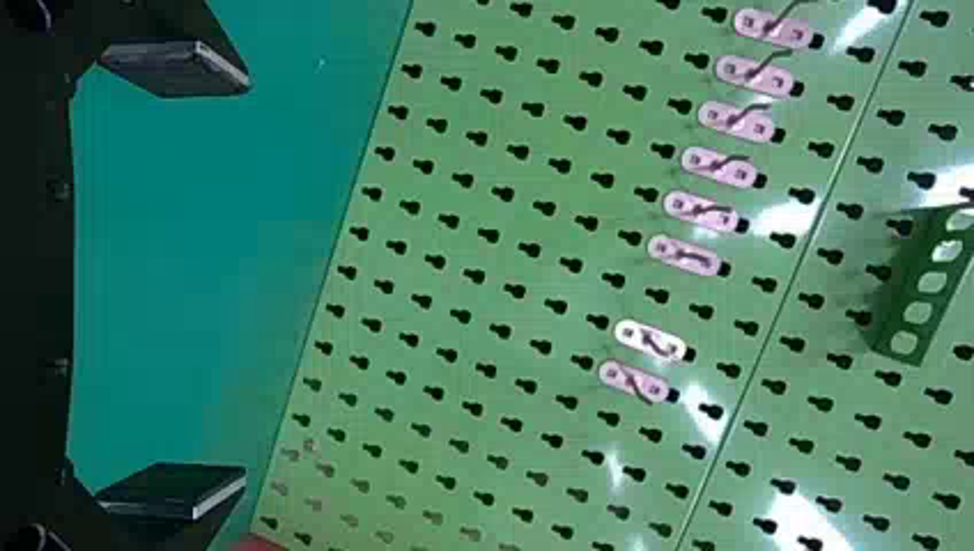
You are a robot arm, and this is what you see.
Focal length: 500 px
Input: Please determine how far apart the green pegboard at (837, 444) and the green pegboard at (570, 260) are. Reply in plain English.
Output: ~0.424 meters
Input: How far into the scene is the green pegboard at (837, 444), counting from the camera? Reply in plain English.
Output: I'd say 0.644 meters.
